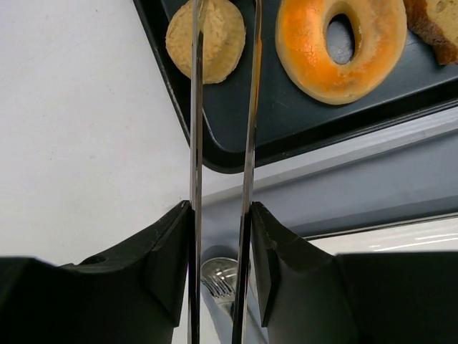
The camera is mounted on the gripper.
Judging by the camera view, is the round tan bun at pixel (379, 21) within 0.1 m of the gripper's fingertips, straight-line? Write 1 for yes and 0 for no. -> 0
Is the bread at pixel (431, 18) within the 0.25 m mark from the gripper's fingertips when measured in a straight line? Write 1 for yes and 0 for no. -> 1
